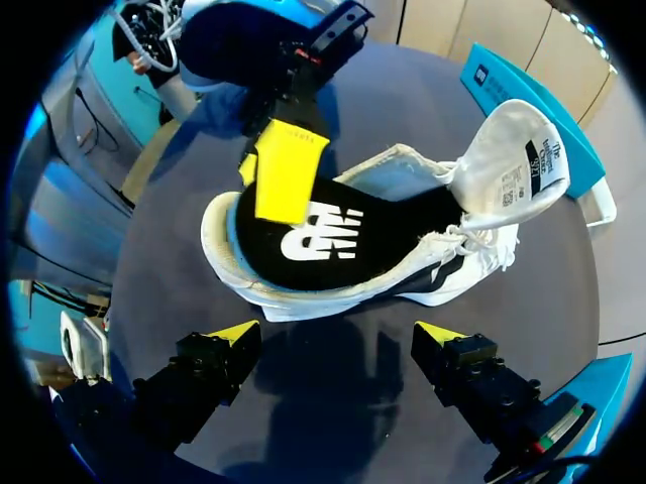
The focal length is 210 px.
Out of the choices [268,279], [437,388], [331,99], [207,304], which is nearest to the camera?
[437,388]

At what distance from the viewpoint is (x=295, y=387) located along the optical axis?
164 mm

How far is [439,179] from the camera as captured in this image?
0.12 m

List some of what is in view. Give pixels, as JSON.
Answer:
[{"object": "black insole", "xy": [373, 237]}]

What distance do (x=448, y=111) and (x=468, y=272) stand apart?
13.37 inches

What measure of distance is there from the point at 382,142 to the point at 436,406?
1.078 feet

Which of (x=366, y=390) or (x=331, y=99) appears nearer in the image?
(x=366, y=390)

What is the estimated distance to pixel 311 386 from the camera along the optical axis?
0.542 ft

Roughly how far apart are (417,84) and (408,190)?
403mm

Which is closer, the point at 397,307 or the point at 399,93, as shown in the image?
the point at 397,307

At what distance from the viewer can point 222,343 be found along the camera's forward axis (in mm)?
65

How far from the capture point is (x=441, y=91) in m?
0.34

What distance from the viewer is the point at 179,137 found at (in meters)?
0.27

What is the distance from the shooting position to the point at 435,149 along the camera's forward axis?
0.866 ft

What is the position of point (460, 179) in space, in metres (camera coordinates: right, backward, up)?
(0.080, -0.117, 0.044)

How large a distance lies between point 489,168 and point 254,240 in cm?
13.6

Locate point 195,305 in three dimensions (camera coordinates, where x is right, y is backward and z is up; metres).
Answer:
(-0.152, -0.185, -0.061)

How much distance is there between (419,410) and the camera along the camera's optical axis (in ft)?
0.51
